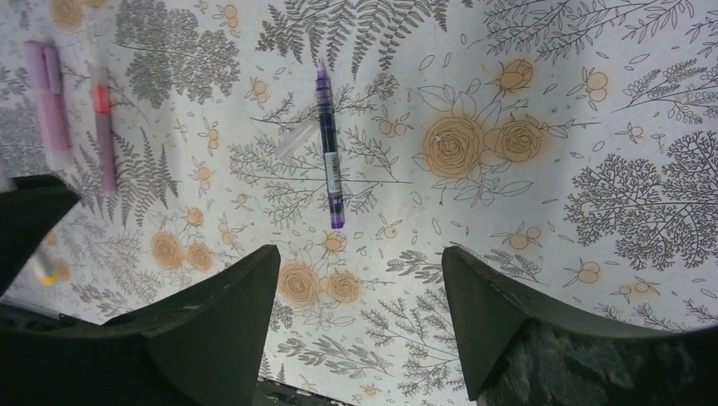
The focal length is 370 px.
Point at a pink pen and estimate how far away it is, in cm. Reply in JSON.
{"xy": [41, 54], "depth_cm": 33.1}
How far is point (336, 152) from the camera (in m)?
0.270
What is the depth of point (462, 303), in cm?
12.1
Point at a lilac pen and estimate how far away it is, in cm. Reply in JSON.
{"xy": [325, 106], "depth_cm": 26.0}
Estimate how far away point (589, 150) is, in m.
0.219
